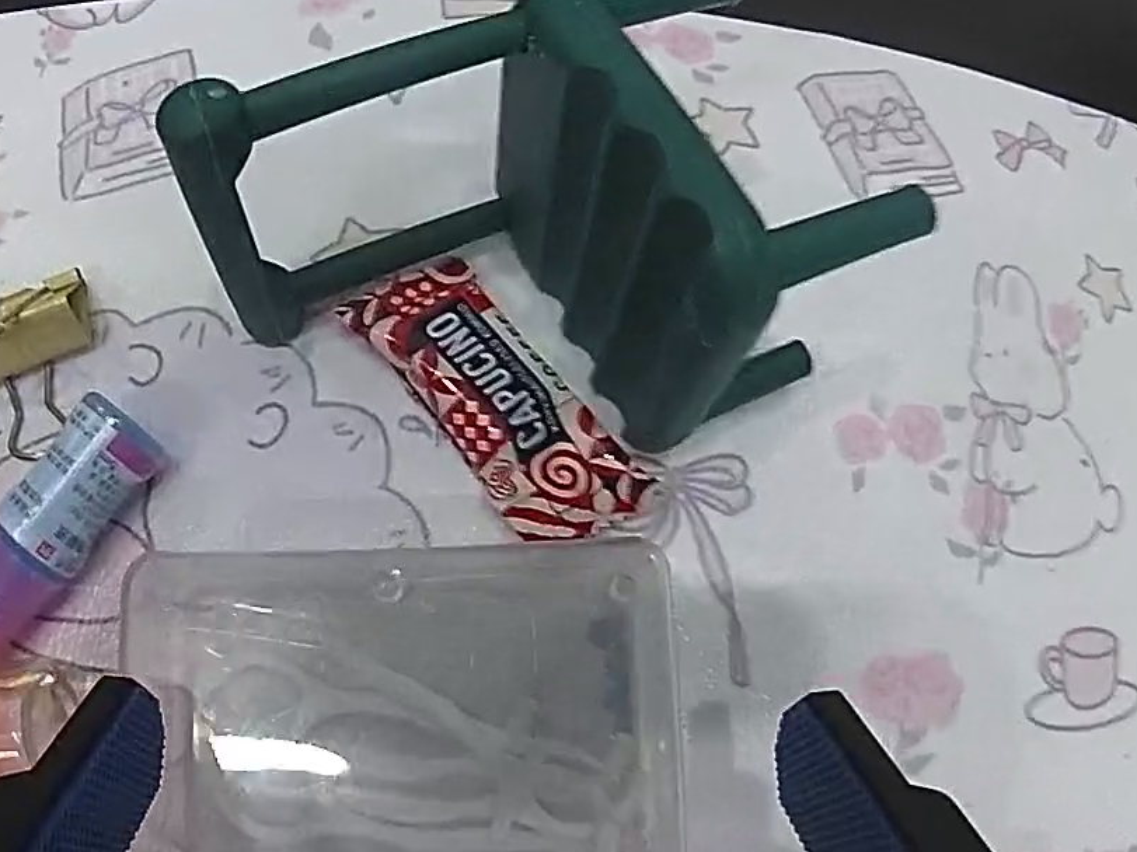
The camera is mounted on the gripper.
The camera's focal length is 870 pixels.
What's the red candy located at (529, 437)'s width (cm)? I'd estimate 2.2 cm.
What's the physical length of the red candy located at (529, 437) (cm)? around 6.2 cm
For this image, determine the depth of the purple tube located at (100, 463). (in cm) It's 14.1 cm away.
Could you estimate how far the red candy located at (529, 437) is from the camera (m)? Looks like 0.153 m.
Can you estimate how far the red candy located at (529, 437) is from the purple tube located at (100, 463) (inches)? It comes to 3.0 in.
